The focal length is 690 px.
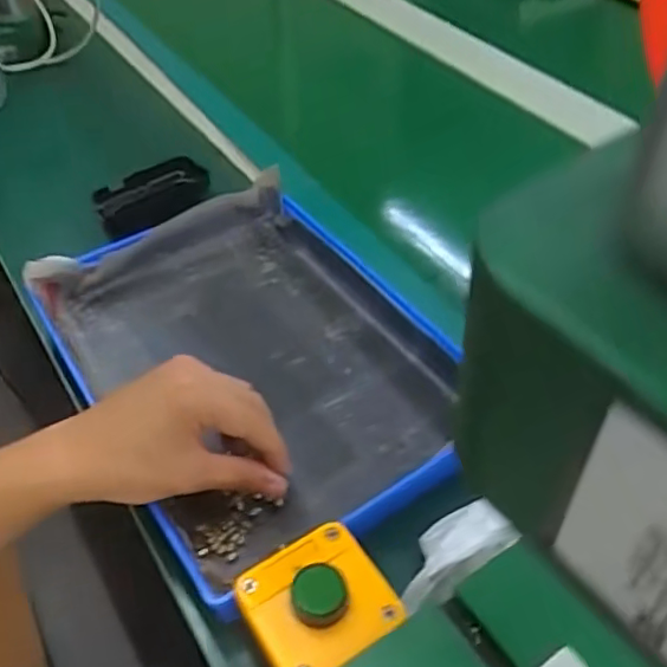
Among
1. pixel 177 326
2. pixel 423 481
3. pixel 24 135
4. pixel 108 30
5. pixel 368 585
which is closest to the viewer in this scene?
pixel 368 585

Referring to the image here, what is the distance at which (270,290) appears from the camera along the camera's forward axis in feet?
1.916

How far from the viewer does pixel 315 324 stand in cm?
55.7

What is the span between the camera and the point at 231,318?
0.557 m

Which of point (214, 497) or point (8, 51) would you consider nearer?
point (214, 497)

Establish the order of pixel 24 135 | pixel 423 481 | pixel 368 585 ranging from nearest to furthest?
pixel 368 585, pixel 423 481, pixel 24 135

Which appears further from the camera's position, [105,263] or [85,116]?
[85,116]

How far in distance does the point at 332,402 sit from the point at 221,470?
12.7cm

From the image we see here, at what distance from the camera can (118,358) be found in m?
0.540

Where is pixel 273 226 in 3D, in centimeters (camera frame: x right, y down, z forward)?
(-5.5, -9.9, 63.8)

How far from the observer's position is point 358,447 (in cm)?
48.0

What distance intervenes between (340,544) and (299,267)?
29.4 centimetres

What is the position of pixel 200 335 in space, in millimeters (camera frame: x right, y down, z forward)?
(-104, 1, 542)

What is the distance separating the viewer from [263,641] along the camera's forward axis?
0.334 meters

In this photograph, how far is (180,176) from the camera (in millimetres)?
688

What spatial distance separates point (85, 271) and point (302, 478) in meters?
0.257

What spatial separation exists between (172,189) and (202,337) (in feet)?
0.710

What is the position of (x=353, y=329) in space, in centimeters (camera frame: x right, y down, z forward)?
(1.6, -0.3, 55.1)

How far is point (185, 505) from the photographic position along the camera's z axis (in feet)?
1.442

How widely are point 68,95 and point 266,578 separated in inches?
27.59

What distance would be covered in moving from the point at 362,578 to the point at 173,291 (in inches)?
12.52

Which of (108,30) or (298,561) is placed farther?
(108,30)

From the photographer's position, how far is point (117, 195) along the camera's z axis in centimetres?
67.4
